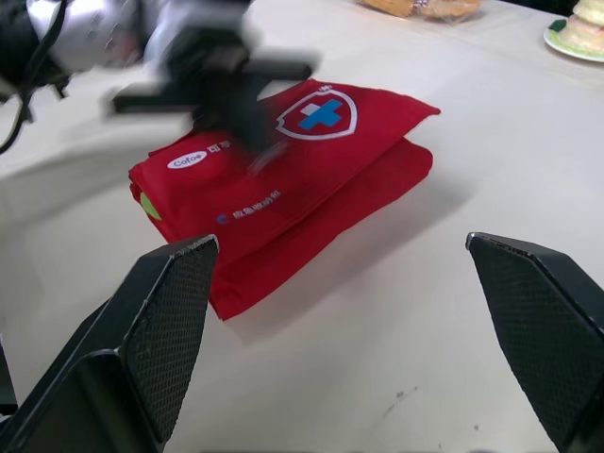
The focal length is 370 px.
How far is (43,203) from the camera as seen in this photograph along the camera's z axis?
1.004 feet

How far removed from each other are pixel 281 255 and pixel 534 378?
0.169m

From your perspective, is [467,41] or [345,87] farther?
[467,41]

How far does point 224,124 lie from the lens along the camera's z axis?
20.7 centimetres

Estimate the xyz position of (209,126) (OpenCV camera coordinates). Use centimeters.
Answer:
(-5.8, -6.1, 22.6)

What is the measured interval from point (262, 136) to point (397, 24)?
0.460 m

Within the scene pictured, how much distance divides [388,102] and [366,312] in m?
0.150

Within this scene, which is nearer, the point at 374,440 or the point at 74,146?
the point at 374,440

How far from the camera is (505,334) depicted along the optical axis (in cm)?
8.5

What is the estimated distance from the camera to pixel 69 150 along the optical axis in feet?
1.165

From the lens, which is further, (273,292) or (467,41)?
(467,41)

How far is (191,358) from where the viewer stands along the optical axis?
7.9cm

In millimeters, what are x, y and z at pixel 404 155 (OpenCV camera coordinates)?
(76, -53, 276)

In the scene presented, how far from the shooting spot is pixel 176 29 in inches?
7.99

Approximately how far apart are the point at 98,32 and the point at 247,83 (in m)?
0.118

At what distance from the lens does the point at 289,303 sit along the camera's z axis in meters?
0.229

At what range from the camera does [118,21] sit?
0.242 meters
